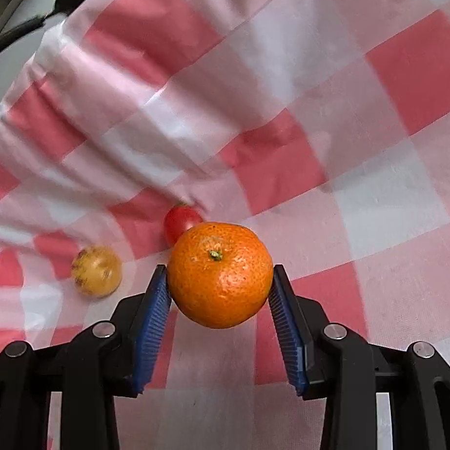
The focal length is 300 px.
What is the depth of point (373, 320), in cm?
11.5
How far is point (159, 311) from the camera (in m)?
0.093
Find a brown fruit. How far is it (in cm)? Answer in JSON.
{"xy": [95, 267], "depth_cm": 22.2}
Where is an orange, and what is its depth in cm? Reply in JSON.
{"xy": [219, 269], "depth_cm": 9.9}
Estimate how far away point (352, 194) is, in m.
0.165
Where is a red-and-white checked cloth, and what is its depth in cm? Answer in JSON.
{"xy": [369, 71], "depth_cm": 14.1}
